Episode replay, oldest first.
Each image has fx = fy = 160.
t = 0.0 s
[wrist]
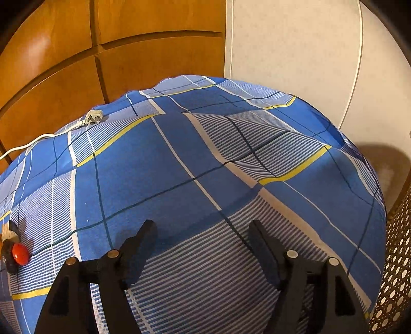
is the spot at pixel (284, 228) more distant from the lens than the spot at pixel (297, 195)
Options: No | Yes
No
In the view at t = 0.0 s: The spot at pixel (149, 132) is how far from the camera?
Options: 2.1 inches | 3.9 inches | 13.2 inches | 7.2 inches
7.2 inches
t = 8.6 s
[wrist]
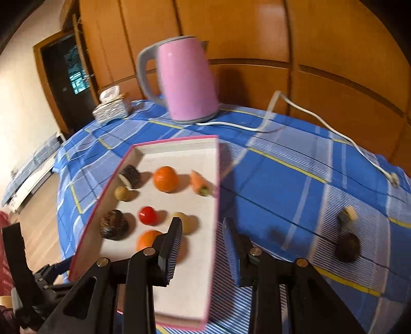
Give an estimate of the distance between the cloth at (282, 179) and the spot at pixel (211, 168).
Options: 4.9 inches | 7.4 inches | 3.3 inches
4.9 inches
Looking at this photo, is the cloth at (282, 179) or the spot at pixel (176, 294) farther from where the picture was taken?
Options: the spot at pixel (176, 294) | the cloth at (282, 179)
the cloth at (282, 179)
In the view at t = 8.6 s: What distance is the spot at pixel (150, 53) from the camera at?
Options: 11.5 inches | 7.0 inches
11.5 inches
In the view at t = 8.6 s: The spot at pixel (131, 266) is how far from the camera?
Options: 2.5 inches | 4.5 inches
2.5 inches
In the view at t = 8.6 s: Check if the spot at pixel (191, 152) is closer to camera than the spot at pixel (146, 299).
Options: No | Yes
No
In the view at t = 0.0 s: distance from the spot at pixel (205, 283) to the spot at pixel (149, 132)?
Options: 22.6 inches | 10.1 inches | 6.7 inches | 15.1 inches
6.7 inches
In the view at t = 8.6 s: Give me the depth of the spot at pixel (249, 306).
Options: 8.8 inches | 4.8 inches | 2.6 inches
4.8 inches
